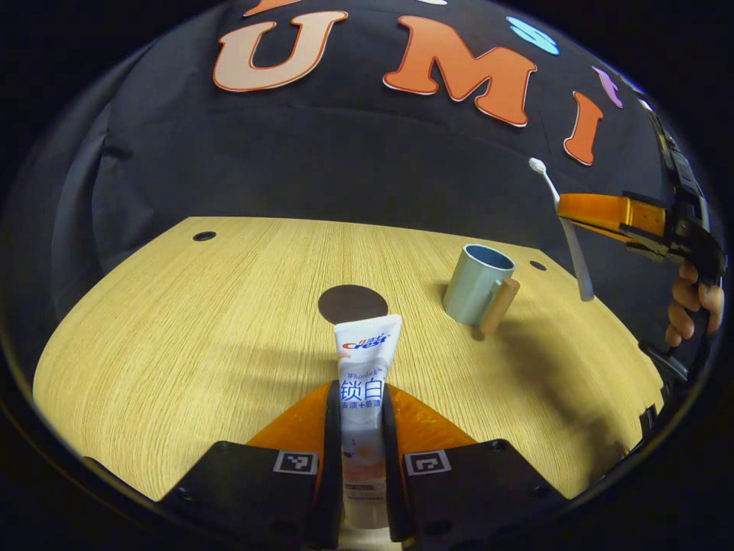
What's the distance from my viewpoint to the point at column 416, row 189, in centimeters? Approximately 59.0 cm
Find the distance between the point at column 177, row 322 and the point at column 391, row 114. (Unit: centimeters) Approximately 61.7 cm
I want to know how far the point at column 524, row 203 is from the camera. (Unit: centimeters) Approximately 59.0 cm
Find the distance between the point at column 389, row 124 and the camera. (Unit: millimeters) Approximately 465 mm
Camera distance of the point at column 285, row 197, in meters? Approximately 0.582 m
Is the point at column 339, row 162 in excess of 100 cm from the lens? No
